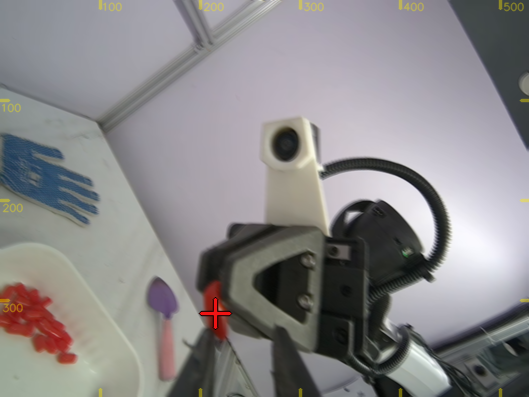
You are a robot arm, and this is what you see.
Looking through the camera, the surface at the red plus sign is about 8.8 centimetres away.
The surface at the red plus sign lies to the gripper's left.
